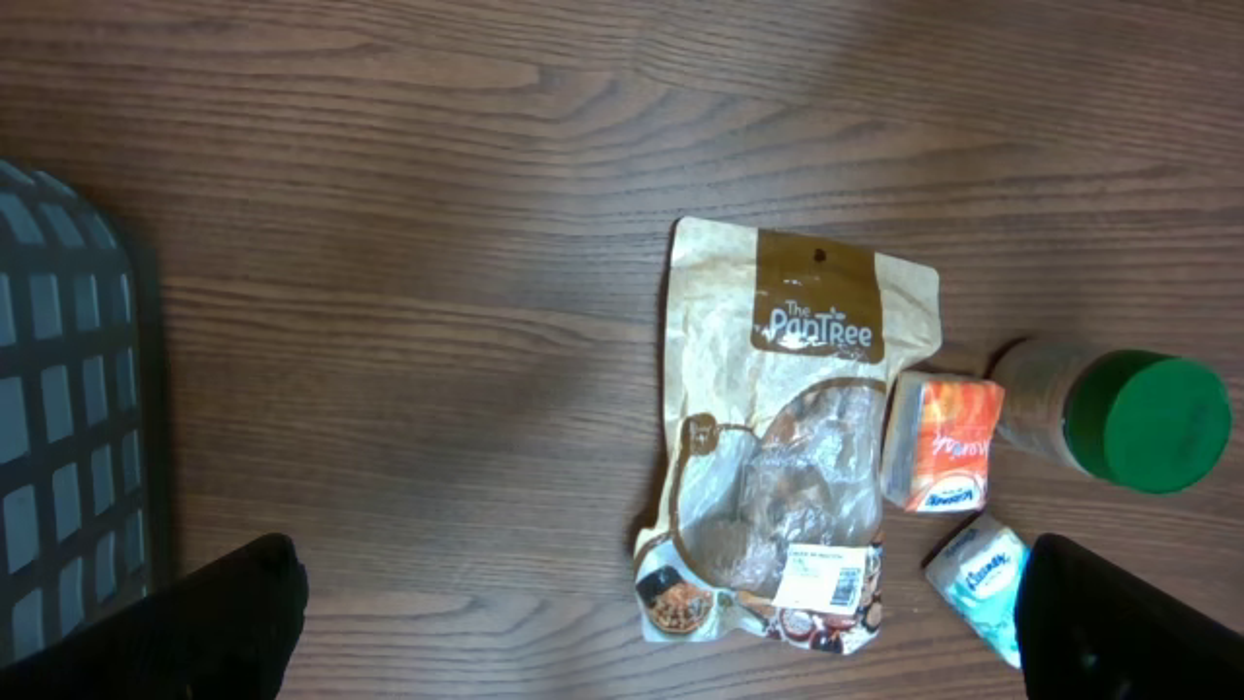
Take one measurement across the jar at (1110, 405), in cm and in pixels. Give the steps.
Real size ≈ 6.2 cm
Opposite edges: (1095, 475), (1122, 350)
Apparent size = sqrt((1122 - 1095)^2 + (475 - 350)^2) = 128 px
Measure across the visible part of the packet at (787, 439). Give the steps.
Real size ≈ 21.3 cm
Opposite edges: (763, 635), (813, 239)
Apparent size = sqrt((813 - 763)^2 + (635 - 239)^2) = 399 px
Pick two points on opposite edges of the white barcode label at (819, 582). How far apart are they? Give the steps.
Real size ≈ 3.5 cm
Opposite edges: (816, 611), (824, 548)
Apparent size = sqrt((824 - 816)^2 + (611 - 548)^2) = 64 px
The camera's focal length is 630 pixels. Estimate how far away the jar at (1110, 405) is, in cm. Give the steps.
Distance = focal length * real size / apparent size = 630 * 6.2 / 128 = 30.5 cm
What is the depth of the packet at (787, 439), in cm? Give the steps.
Distance = focal length * real size / apparent size = 630 * 21.3 / 399 = 33.6 cm
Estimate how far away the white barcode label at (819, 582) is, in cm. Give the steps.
Distance = focal length * real size / apparent size = 630 * 3.5 / 64 = 34.5 cm
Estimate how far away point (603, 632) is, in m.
0.361
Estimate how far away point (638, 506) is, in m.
0.353
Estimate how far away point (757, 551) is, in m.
0.332
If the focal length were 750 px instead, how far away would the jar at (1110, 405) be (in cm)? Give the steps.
Distance = focal length * real size / apparent size = 750 * 6.2 / 128 = 36.3 cm
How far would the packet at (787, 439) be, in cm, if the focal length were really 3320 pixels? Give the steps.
Distance = focal length * real size / apparent size = 3320 * 21.3 / 399 = 177.2 cm
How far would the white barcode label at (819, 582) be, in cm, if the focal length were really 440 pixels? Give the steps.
Distance = focal length * real size / apparent size = 440 * 3.5 / 64 = 24.1 cm
